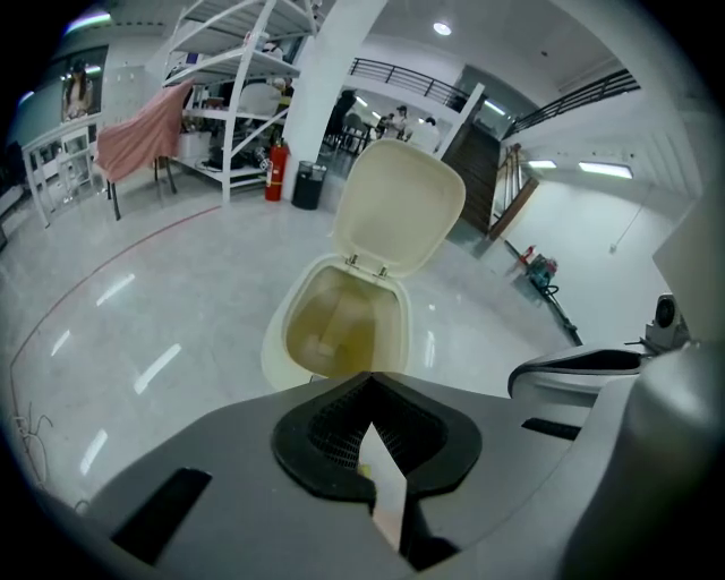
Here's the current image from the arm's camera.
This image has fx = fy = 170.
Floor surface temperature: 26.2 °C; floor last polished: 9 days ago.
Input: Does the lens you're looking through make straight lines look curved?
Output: Yes, there's strong fisheye distortion.
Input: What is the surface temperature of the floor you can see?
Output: The floor's surface temperature is 26.2 °C.
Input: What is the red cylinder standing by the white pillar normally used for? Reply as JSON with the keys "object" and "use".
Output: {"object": "fire extinguisher", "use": "putting out fires"}
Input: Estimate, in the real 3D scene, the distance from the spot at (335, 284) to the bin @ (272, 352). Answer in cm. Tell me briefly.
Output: Looks like 23.4 cm.
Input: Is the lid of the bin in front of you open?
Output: Yes, it's open.
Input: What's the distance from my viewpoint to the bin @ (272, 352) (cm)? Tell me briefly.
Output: About 17.8 cm from the camera.
